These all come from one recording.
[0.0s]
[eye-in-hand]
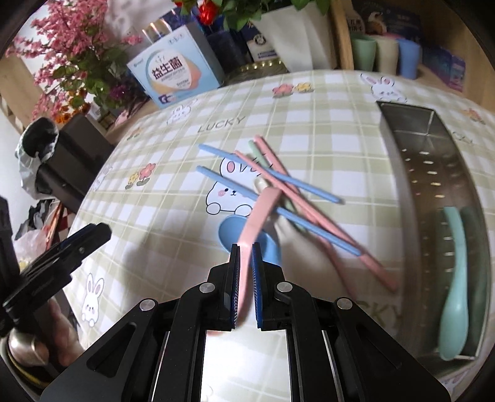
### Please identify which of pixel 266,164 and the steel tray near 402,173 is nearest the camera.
Should be the steel tray near 402,173.

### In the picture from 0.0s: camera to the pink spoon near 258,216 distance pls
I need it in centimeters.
Depth: 16.3 centimetres.

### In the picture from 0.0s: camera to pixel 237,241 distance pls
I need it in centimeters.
About 17.0 centimetres from the camera.

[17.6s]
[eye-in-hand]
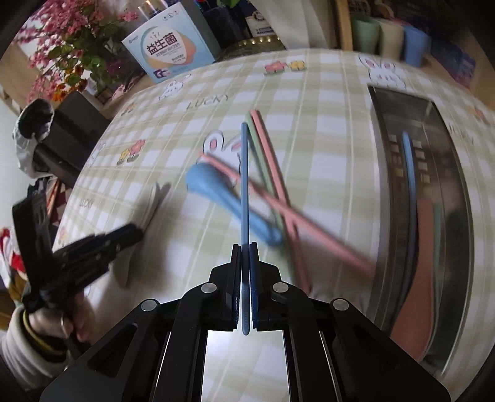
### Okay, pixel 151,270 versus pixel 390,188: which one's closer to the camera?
Pixel 390,188 sits closer.

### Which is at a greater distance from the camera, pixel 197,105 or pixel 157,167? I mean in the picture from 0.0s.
Pixel 197,105 is further.

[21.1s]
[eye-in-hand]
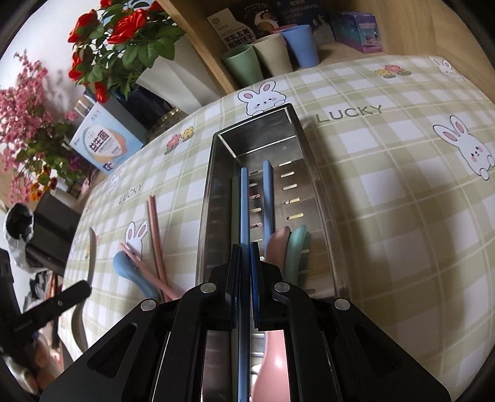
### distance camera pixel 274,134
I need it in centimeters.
Somewhere near 20.8 centimetres.

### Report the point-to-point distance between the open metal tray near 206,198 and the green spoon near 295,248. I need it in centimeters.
8.4 centimetres

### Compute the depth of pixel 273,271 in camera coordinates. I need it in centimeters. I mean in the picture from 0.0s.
9.4 centimetres from the camera.

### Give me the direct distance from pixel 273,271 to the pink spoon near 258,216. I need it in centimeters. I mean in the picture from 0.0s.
Around 7.4 centimetres.

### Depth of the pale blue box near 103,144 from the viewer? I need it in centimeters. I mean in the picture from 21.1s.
Roughly 51.1 centimetres.

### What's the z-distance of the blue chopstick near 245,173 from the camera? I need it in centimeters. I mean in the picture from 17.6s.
Depth: 16.9 centimetres.

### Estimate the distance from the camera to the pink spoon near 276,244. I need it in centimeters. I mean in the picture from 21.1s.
The camera is 13.5 centimetres from the pink spoon near 276,244.

